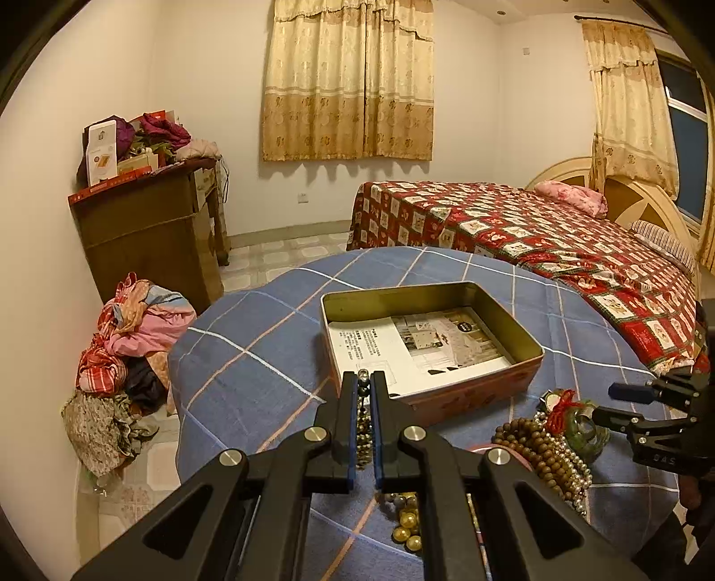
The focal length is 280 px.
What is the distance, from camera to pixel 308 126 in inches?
70.73

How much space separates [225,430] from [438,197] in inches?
46.18

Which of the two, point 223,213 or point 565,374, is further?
point 223,213

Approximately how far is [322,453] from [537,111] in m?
3.221

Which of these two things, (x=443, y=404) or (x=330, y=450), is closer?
(x=330, y=450)

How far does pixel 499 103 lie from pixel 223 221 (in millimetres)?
3130

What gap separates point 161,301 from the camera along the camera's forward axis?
91.5 cm

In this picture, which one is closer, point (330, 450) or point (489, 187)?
point (330, 450)

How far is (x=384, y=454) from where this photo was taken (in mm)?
70

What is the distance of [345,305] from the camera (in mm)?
316

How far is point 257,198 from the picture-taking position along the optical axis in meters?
2.034

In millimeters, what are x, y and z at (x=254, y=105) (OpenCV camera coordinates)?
(-819, -1563, 1582)

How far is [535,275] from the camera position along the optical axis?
0.456 meters

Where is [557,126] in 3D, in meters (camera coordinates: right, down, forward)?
(1.878, -1.728, 1.670)

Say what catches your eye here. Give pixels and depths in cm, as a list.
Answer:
- tin (428, 405): 20.0 cm

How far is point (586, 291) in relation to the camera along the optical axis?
1.451ft

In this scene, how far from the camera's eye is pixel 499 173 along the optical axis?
2.595 metres

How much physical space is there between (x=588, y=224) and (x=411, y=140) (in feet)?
5.455
